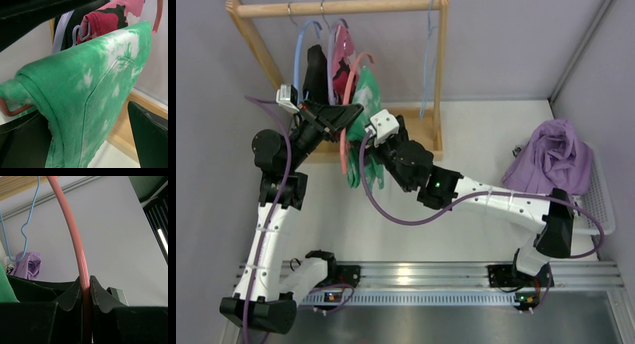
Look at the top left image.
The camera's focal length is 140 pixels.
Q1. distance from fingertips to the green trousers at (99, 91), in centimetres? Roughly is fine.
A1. About 2 cm

